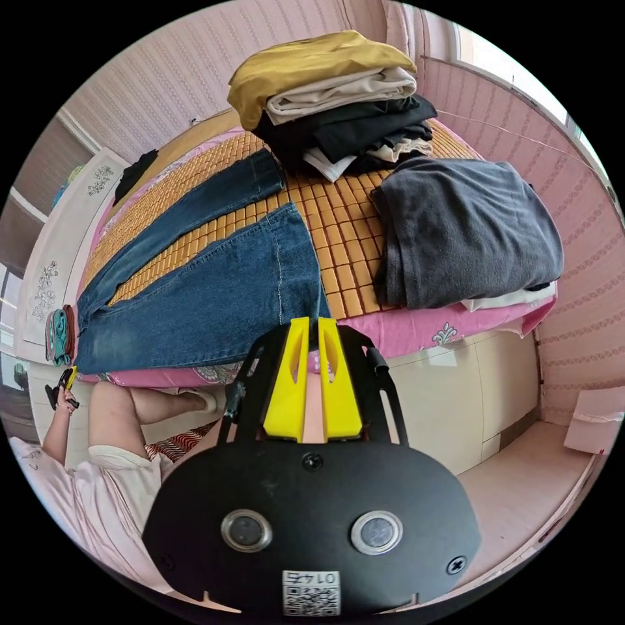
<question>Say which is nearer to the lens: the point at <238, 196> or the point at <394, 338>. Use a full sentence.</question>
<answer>For the point at <238, 196> versus the point at <394, 338>, closer to the camera is the point at <394, 338>.</answer>
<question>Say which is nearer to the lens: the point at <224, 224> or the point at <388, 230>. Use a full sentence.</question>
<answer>For the point at <224, 224> versus the point at <388, 230>, closer to the camera is the point at <388, 230>.</answer>
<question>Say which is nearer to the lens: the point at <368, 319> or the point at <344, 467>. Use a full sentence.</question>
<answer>For the point at <368, 319> versus the point at <344, 467>, closer to the camera is the point at <344, 467>.</answer>
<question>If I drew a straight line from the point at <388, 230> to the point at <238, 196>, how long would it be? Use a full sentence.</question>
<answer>The estimated distance from the point at <238, 196> to the point at <388, 230> is 13 inches.</answer>
